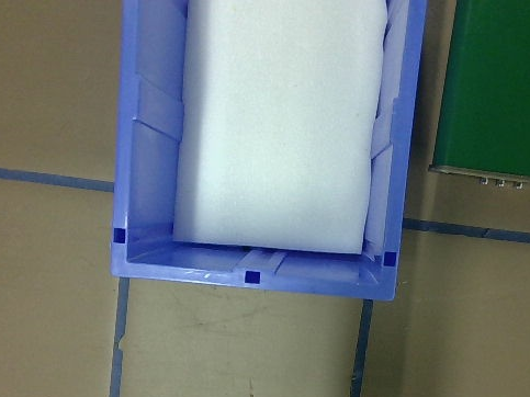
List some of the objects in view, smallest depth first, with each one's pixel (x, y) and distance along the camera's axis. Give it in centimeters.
blue plastic bin: [150, 110], 37.1 cm
white foam block: [281, 97], 44.0 cm

